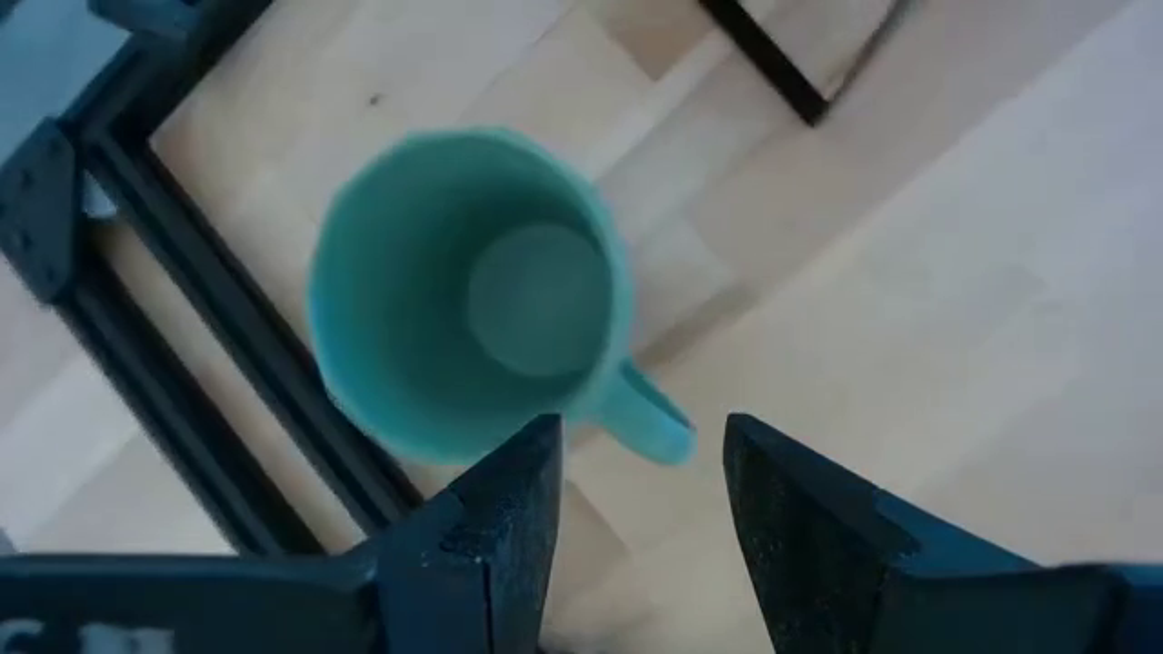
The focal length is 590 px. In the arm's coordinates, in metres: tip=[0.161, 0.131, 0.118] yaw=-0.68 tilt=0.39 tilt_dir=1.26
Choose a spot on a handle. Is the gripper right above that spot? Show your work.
Handle: pixel (647, 409)
Going straight down, the gripper lands at: (651, 408)
Error right in the picture ~ -0.001 m
Error up in the picture ~ -0.001 m
Picture right, in the arm's axes = (cos(yaw), sin(yaw)) = (cos(-0.68), sin(-0.68)) = (0.778, -0.629)
Picture up, in the arm's axes = (-sin(yaw), cos(yaw)) = (0.629, 0.778)
Move = error right * picture right + error up * picture up = -0.001 * (0.778, -0.629) + (-0.001) * (0.629, 0.778) = (-0.001, 0.000) m
Target = tip + move = (0.161, 0.131) + (-0.001, 0.000) = (0.160, 0.131) m
Distance to move = sqrt((-0.001)**2 + 0.000**2) = 0.001 m
Lined up (within 0.02 m)? 0.001 < 0.02, so yes
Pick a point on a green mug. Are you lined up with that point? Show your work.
Green mug: pixel (469, 289)
Going straight down, the gripper lands at: (651, 408)
Error right in the picture ~ -0.078 m
Error up in the picture ~ 0.040 m
Picture right, in the arm's axes = (cos(yaw), sin(yaw)) = (cos(-0.68), sin(-0.68)) = (0.778, -0.629)
Picture up, in the arm's axes = (-sin(yaw), cos(yaw)) = (0.629, 0.778)
Move = error right * picture right + error up * picture up = -0.078 * (0.778, -0.629) + 0.040 * (0.629, 0.778) = (-0.036, 0.080) m
Target = tip + move = (0.161, 0.131) + (-0.036, 0.080) = (0.125, 0.211) m
Distance to move = sqrt((-0.036)**2 + 0.080**2) = 0.088 m
Lined up (within 0.02 m)? 0.088 >= 0.02, so no
